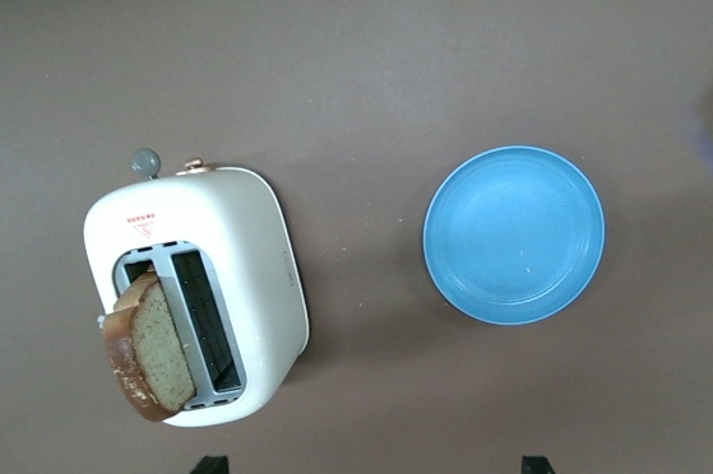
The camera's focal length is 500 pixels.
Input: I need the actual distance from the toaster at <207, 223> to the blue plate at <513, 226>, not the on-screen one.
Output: 31.9 cm
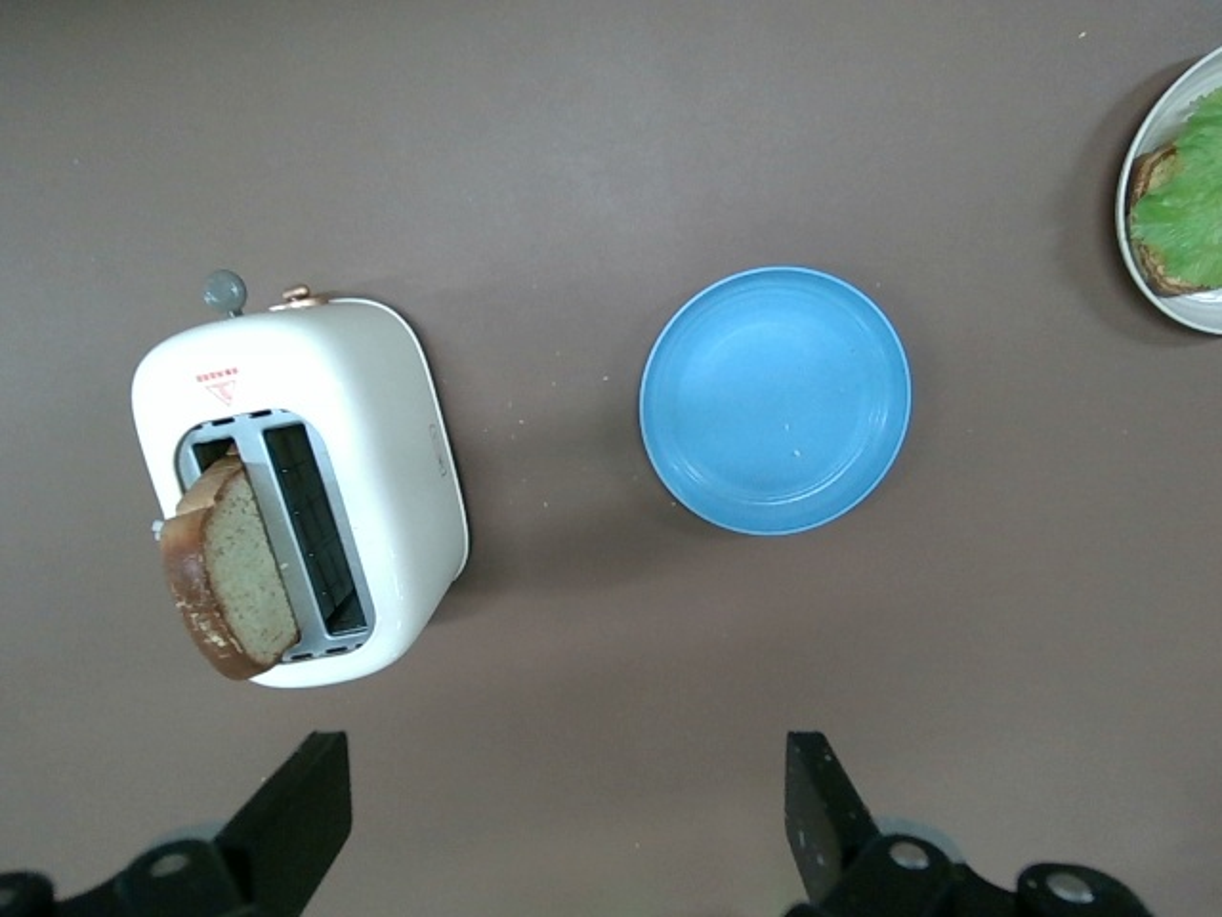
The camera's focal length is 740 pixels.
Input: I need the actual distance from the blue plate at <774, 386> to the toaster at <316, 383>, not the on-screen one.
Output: 31.9 cm
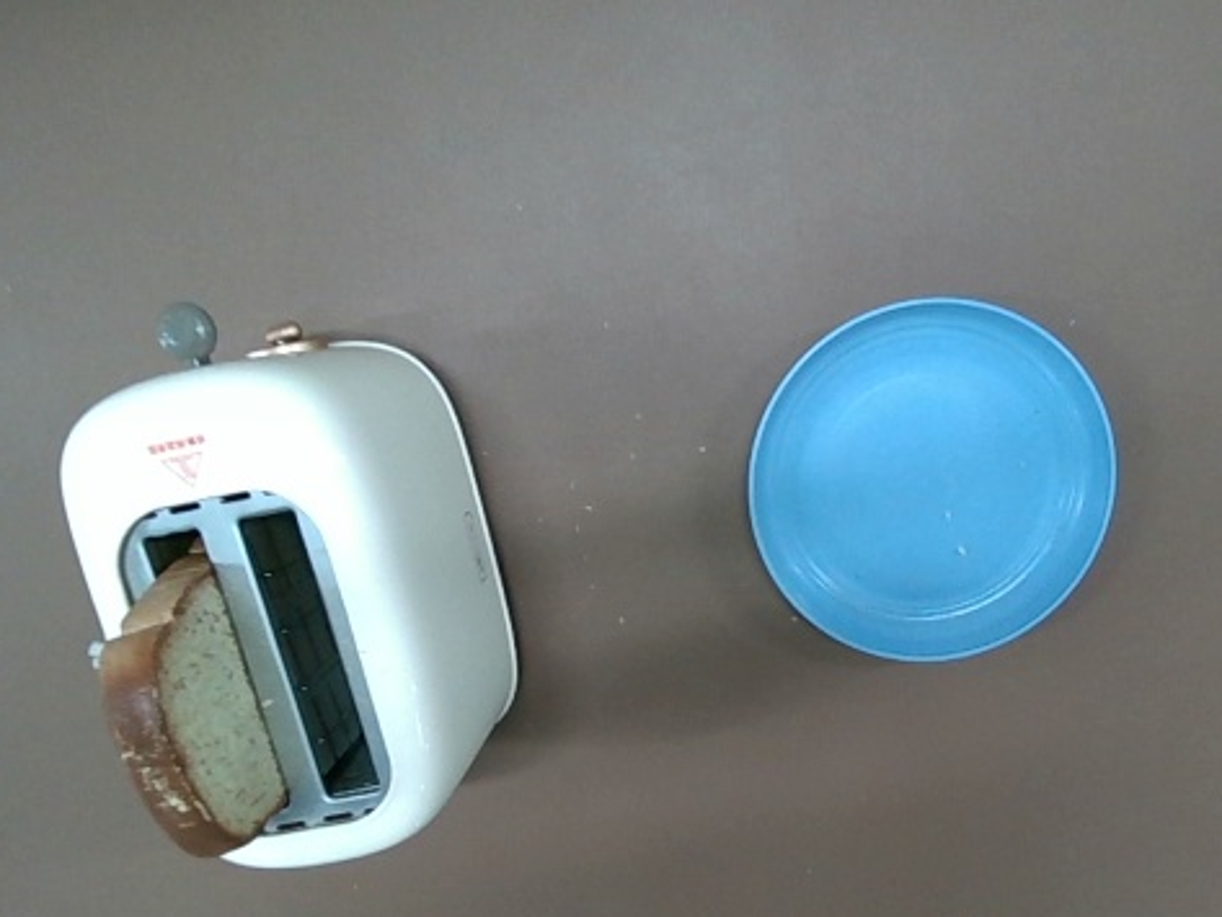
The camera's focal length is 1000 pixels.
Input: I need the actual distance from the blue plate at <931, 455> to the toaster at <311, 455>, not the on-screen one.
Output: 31.8 cm
